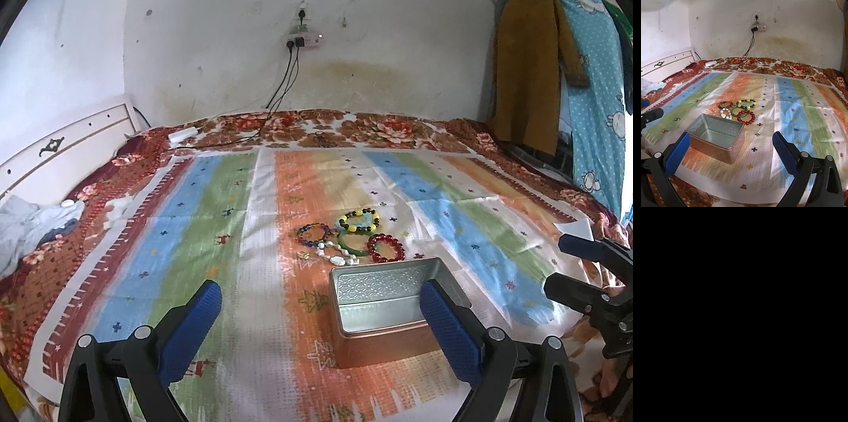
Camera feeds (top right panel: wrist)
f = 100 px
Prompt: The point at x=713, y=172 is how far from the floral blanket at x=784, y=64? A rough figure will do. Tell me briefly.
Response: About 43 inches.

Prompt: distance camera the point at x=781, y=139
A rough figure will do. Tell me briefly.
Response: 4 inches or so.

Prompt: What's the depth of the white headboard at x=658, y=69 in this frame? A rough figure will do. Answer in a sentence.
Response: Its depth is about 31 inches.

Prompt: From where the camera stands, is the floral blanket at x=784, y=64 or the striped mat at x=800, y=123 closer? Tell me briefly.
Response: the striped mat

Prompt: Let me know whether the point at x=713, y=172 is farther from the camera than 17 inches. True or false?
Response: False

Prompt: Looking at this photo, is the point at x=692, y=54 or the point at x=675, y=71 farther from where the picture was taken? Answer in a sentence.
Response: The point at x=692, y=54 is farther.

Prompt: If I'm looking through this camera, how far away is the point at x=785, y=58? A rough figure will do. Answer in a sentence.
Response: I'd estimate 41 inches.

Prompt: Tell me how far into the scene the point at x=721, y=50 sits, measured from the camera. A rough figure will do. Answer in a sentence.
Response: It's about 47 inches away.

